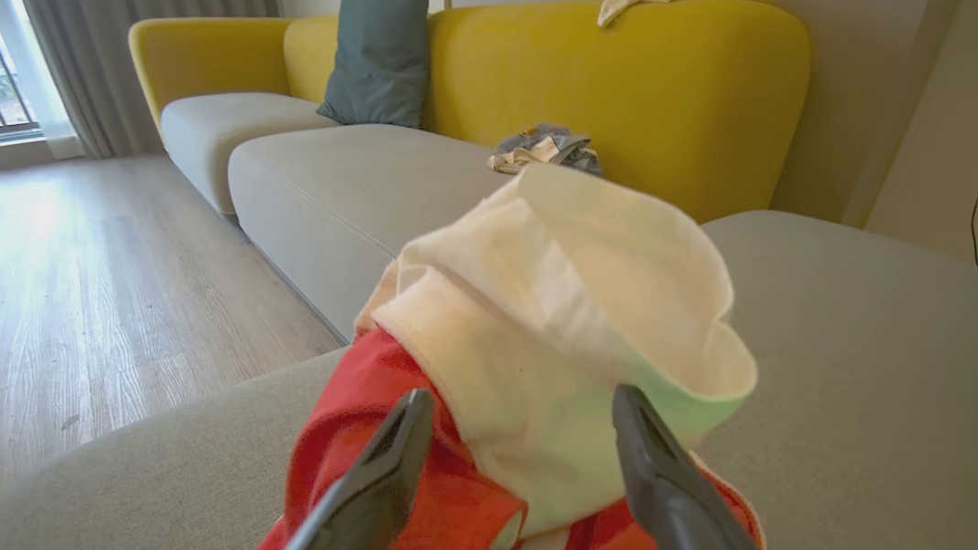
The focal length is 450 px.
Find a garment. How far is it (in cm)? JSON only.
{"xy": [545, 143], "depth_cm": 81.4}
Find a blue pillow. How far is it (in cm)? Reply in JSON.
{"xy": [379, 79], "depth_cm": 124.8}
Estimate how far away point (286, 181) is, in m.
0.895
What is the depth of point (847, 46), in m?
0.746
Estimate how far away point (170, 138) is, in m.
1.767
